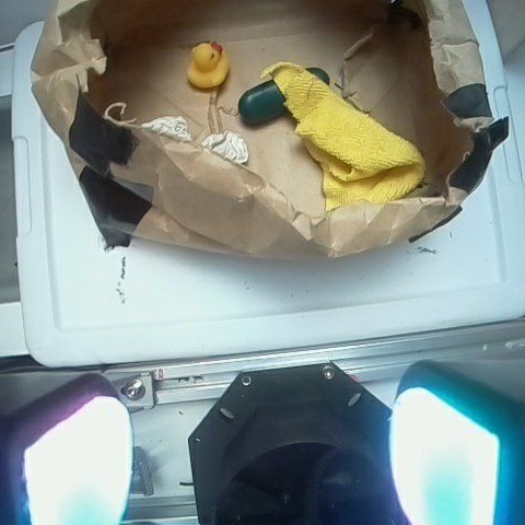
the yellow duck at (x=208, y=68) breadth - 3.0 cm.
the yellow duck at (x=208, y=68) camera distance - 26.6 cm.
